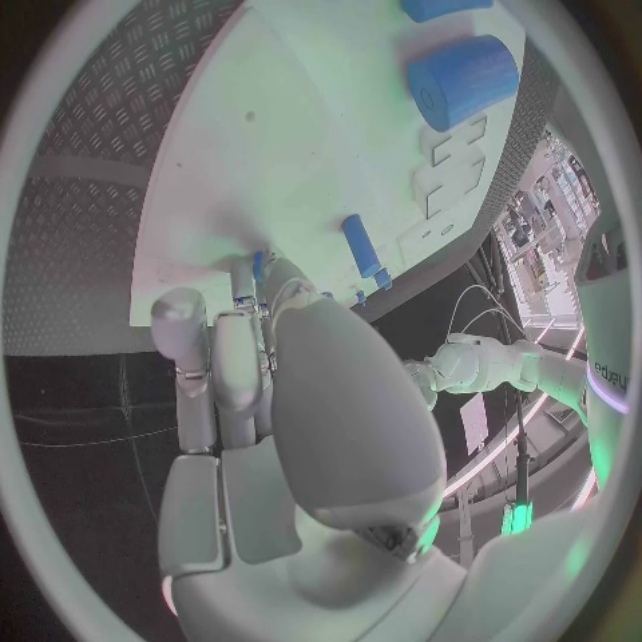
- what's the real distance point x=397, y=314 to point x=364, y=288
- About 21.3in
- What's the distance from my viewpoint to point x=277, y=236?
- About 5.5in
- Along the viewing direction, how far away is point x=281, y=241?
- About 5.8in
- What depth would a depth sensor at the camera report for point x=364, y=288?
- About 12.9in
- i need the depth for point x=400, y=225
- About 7.3in
- the depth at point x=169, y=404?
- About 22.2in
- Of point x=380, y=139 and point x=397, y=314, which is a longer way from the camera?
- Point x=397, y=314
